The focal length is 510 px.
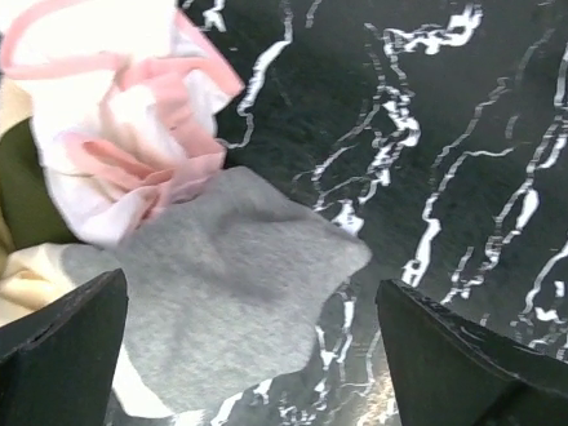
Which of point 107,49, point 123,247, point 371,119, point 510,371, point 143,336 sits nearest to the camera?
point 510,371

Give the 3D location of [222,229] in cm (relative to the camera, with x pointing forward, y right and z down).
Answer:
(22.1, -2.7, 0.7)

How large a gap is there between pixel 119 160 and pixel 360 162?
155 mm

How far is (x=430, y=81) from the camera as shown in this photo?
31.3cm

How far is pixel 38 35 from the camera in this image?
224 mm

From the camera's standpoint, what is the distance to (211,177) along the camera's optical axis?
0.747 ft

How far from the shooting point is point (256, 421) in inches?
12.24

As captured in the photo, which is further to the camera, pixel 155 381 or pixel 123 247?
pixel 155 381

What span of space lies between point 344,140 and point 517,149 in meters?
0.119

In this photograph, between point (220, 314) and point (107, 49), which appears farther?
point (107, 49)

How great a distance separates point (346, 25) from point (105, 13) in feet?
0.450

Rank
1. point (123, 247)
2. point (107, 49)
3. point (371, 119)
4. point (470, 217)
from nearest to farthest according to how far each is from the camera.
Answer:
point (123, 247), point (107, 49), point (371, 119), point (470, 217)

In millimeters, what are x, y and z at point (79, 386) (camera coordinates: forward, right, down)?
(104, -44, 37)

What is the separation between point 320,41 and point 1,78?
0.173m

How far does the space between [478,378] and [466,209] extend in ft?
0.864

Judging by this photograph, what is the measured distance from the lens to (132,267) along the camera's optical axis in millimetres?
184

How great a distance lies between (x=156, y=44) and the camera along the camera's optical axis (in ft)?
0.804

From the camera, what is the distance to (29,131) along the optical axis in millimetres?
231

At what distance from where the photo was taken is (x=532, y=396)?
2.59 inches

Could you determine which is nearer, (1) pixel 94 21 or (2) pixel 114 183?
(2) pixel 114 183

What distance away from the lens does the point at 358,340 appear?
321 mm

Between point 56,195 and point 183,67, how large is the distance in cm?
9.1

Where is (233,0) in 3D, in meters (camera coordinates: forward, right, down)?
(0.279, -0.028, -0.118)
